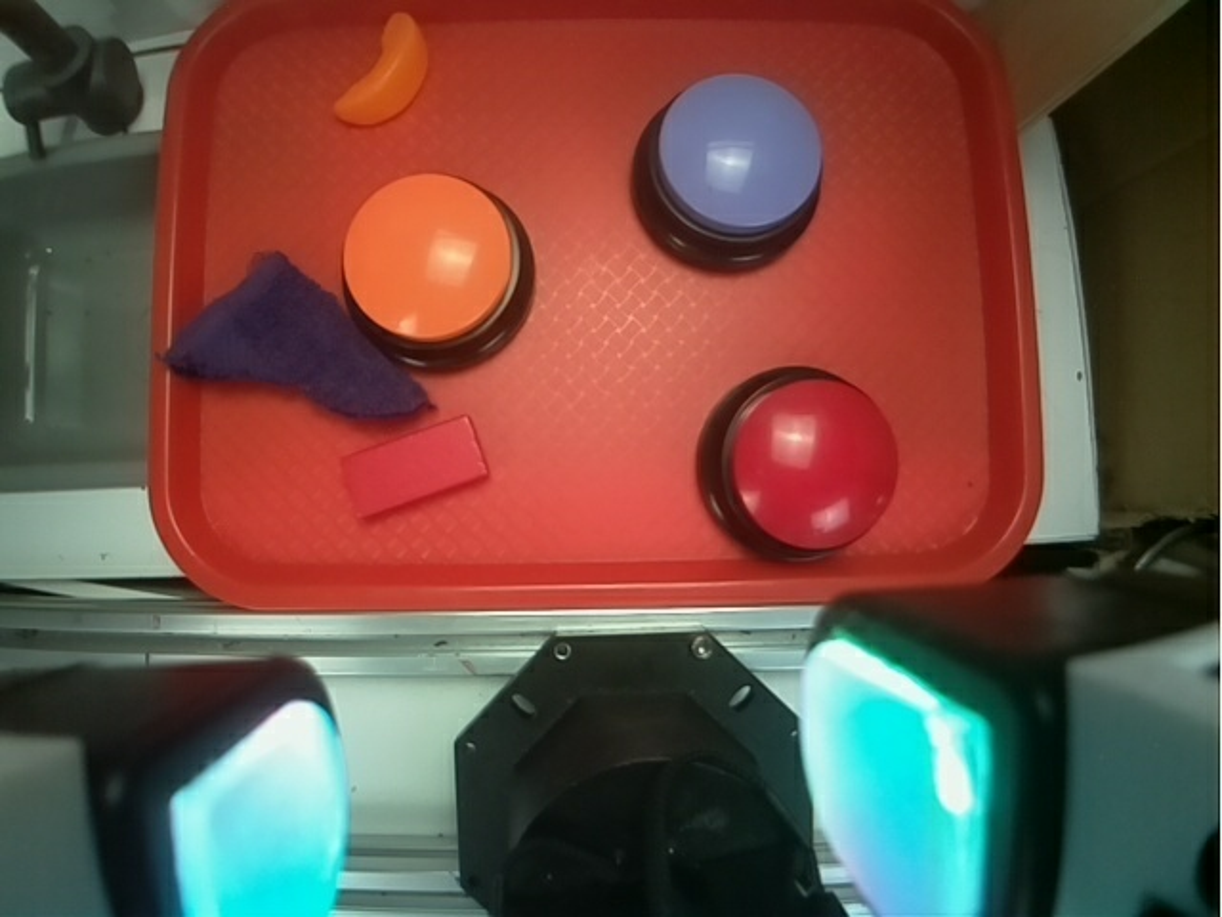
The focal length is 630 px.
How wide is the orange button near (426, 247) from the gripper's point of view? Round it. Answer in a sentence.

It measures about 7 cm.

Hey, how wide's the purple button near (739, 148)? Round it. Tell me briefly.

About 7 cm, judging by the image.

Give an estimate of the distance between the red tray near (902, 295) and the purple button near (739, 148). Round it. Tell me briefly.

~11 cm

